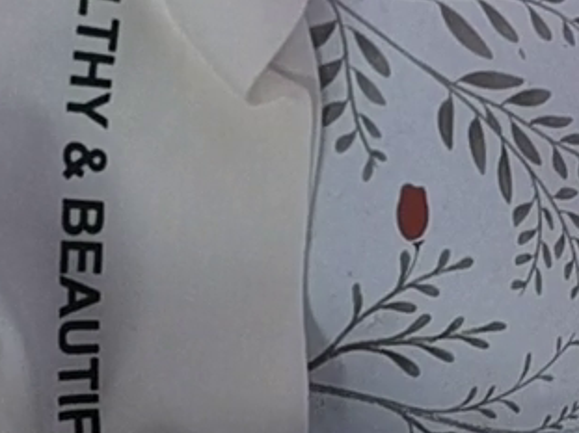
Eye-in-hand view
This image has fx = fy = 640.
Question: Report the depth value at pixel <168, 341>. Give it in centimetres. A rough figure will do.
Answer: 10

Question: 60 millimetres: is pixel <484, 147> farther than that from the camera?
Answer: yes

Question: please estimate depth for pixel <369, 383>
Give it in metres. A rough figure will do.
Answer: 0.11

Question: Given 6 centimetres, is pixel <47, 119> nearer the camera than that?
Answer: no

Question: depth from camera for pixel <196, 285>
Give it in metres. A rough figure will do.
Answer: 0.10

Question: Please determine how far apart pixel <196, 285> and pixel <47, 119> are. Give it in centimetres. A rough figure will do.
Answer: 4

